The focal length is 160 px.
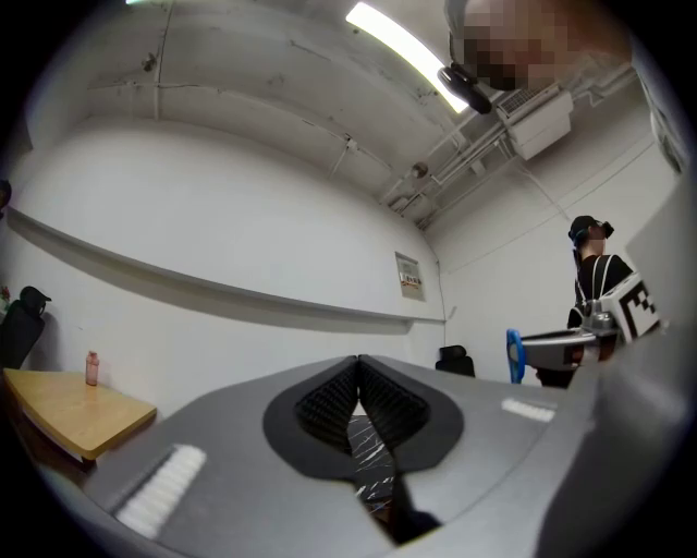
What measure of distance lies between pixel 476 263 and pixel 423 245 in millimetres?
785

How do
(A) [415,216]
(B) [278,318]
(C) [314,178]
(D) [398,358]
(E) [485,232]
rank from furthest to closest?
(A) [415,216] → (E) [485,232] → (C) [314,178] → (D) [398,358] → (B) [278,318]

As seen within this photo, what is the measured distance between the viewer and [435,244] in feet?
7.595

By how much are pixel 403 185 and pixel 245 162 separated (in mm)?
1782

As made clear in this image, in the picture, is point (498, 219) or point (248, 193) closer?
point (248, 193)

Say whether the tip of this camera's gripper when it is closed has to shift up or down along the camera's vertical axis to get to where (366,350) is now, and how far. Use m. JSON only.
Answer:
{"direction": "down", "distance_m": 0.558}

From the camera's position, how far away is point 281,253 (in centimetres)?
103.9

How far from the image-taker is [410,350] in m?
1.546

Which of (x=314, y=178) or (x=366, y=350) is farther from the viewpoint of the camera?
(x=314, y=178)

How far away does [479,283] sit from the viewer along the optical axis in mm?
1717

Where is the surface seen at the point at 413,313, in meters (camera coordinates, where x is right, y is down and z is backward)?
(0.624, 0.362, -1.551)

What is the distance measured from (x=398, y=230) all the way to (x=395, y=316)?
115.9 cm

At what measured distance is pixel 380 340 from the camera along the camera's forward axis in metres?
1.410

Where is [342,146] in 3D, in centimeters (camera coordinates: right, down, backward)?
(-8.5, -139.6, -148.5)

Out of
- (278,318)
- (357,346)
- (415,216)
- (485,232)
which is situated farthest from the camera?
(415,216)

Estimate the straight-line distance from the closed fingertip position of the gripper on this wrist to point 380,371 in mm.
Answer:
25

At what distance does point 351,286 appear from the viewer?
4.121 ft

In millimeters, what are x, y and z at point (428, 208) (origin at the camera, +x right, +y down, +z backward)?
(1161, -1016, -2206)

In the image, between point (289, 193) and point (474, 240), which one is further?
point (474, 240)

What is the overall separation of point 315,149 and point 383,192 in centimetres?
99.2

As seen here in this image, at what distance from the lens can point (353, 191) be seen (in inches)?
72.67

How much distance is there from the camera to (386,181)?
189.6 cm

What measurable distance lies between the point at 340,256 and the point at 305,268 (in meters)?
0.331

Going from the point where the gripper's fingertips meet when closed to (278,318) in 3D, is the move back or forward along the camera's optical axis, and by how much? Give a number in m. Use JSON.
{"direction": "forward", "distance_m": 0.914}

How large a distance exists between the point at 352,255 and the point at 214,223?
1.051m

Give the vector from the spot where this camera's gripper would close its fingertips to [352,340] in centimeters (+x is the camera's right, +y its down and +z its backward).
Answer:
(0.7, 45.6, -115.1)

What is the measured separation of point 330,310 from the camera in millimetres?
1226
